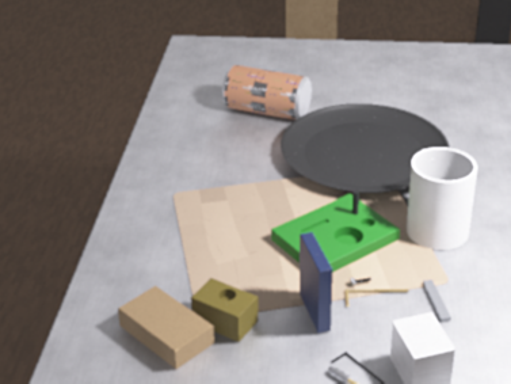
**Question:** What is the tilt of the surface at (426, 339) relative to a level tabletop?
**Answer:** 0°.

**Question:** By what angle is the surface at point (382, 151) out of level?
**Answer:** 0°.

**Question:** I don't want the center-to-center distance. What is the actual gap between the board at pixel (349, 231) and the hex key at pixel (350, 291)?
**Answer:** 3.3 cm.

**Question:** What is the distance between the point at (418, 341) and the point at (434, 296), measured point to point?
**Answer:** 13.1 cm.

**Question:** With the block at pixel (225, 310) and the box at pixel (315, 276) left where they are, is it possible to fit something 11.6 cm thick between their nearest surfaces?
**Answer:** No.

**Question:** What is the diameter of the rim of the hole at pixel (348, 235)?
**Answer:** 3.6 cm.

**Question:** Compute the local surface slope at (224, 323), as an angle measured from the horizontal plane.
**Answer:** 90°.

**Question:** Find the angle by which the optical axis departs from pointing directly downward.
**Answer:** 56°.

